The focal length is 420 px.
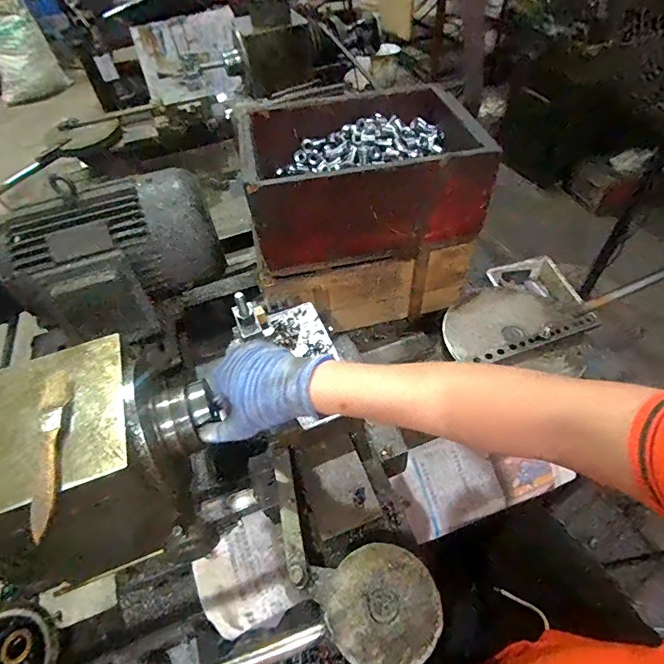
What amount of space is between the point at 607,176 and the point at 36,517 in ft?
8.13

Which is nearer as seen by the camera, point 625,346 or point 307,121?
point 307,121

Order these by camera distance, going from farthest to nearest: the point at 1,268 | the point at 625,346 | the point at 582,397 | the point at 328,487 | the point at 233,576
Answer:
the point at 625,346 > the point at 1,268 > the point at 233,576 > the point at 328,487 > the point at 582,397

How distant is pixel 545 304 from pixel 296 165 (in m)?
0.46

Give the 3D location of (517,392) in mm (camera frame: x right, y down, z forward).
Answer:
(138, 45, 312)

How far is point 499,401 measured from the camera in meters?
0.32

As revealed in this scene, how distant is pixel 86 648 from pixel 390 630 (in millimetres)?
413

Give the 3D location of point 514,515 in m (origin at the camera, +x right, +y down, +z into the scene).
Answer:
(0.263, 0.265, 0.605)

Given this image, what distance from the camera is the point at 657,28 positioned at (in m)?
1.44

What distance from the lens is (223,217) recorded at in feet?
3.56

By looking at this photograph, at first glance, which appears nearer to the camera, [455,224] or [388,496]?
[388,496]

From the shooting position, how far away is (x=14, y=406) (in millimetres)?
388

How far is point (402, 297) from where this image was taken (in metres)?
0.74

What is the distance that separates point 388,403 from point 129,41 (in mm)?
2738

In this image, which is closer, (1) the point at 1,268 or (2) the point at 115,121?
(1) the point at 1,268

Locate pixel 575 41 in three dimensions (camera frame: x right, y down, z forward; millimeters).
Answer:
(1085, -1296, 1874)

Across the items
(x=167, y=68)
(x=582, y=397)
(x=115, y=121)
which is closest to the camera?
(x=582, y=397)

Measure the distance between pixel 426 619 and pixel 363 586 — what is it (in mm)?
59

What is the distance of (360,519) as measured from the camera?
434 millimetres

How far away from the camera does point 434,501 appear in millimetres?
578

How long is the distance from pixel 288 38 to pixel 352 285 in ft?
2.67

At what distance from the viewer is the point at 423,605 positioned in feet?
1.23

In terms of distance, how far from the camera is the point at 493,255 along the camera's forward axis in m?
0.88
